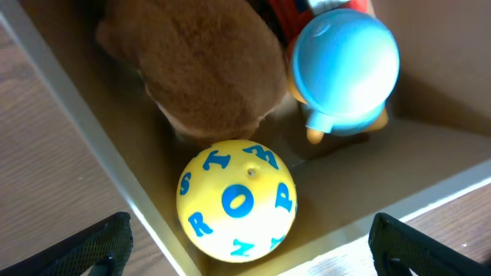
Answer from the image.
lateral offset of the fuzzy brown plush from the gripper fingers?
left: 2 centimeters
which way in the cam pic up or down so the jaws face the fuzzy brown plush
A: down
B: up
B: up
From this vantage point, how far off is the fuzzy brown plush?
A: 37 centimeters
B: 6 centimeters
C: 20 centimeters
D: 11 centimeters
D: 11 centimeters
